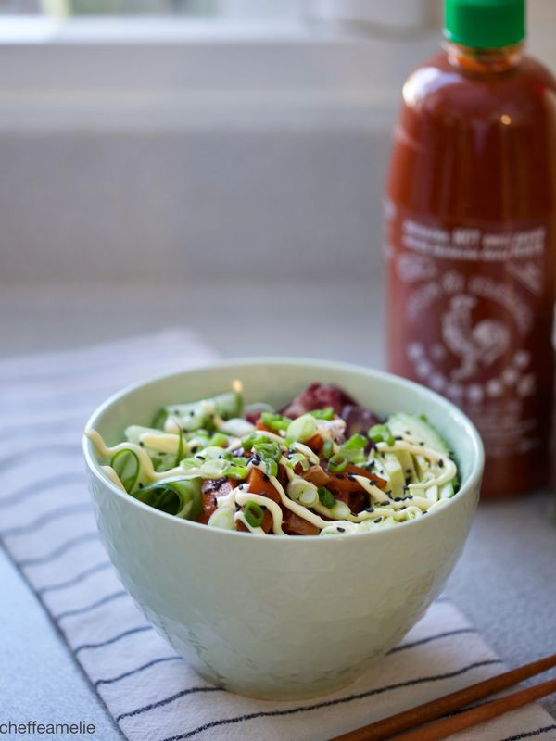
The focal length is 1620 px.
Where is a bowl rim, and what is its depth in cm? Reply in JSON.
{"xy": [288, 361], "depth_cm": 71.6}
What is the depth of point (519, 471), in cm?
78.3
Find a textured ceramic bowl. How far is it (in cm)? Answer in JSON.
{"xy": [281, 578], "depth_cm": 57.6}
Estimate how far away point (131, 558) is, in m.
0.602
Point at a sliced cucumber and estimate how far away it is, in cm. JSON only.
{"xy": [199, 411], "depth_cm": 68.1}
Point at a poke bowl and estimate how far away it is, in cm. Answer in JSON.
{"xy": [284, 513], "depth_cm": 61.1}
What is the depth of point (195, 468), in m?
0.628
